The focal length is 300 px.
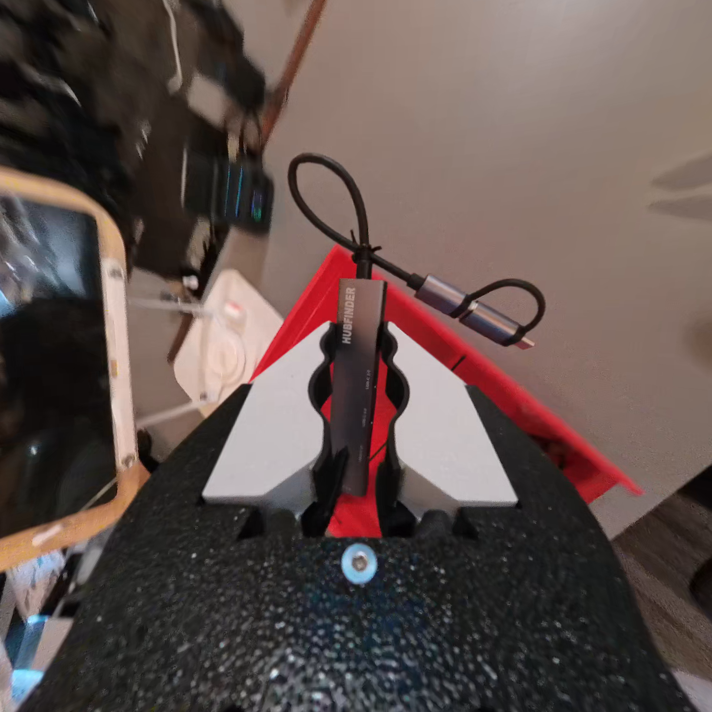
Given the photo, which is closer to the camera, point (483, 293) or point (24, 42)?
point (483, 293)

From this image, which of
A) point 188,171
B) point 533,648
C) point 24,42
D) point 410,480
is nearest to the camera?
point 533,648

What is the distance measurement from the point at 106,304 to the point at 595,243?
1.512 ft

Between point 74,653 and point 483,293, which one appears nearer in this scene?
point 74,653

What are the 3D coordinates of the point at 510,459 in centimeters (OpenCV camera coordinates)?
(3.7, 2.5, 7.2)

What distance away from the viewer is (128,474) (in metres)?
0.326

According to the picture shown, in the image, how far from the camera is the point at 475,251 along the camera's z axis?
0.309 meters

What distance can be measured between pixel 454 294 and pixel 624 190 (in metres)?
0.252

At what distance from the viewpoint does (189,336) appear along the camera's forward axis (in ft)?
1.624

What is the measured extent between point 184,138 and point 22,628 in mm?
1240

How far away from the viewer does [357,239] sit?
0.365 m

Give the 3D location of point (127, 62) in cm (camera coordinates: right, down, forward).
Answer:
(-117.2, -150.1, 152.9)

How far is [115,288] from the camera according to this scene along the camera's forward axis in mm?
294

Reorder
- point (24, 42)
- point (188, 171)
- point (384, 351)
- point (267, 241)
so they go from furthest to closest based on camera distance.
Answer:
point (24, 42) > point (267, 241) > point (188, 171) > point (384, 351)

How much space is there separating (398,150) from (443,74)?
7.8cm

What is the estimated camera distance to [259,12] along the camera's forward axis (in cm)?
38.9

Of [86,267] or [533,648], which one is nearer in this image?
[533,648]

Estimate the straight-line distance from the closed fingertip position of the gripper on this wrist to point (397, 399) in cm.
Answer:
6.1

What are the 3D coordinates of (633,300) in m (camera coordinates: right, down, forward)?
(0.241, -0.048, 0.259)

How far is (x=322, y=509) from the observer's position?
4.60 inches

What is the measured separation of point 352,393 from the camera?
0.141 metres

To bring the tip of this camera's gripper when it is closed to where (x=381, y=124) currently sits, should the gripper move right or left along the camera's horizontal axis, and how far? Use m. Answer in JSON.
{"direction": "right", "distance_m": 0.029}

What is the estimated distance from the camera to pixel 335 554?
51 mm

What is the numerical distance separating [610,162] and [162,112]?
0.527 meters

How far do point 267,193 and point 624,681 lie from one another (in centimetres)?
46.3

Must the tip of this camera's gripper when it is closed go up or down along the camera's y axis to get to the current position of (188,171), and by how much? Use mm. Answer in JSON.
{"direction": "up", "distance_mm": 204}

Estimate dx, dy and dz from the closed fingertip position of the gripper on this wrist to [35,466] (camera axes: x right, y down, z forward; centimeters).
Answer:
(-29.3, 11.6, 12.0)
